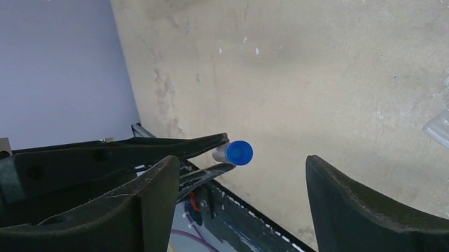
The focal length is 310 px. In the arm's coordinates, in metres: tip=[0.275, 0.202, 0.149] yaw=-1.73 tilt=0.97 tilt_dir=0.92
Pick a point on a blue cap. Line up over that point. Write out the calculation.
Blue cap: pixel (240, 152)
Going straight down, the gripper lands at: (392, 94)
Error right in the image ≈ -0.009 m
Error up in the image ≈ -0.002 m
Image right, in the arm's axes = (cos(yaw), sin(yaw)) = (cos(-1.73), sin(-1.73)) = (-0.159, -0.987)
Image up, in the arm's axes = (-sin(yaw), cos(yaw)) = (0.987, -0.159)
Move = error right * image right + error up * image up = -0.009 * (-0.159, -0.987) + (-0.002) * (0.987, -0.159) = (-0.001, 0.009) m
Goal = tip + move = (0.275, 0.202) + (-0.001, 0.009) = (0.274, 0.211) m
Distance to move = sqrt((-0.001)^2 + 0.009^2) = 0.009 m
Lined up before moving (within 0.02 m)? 0.009 < 0.02, so yes
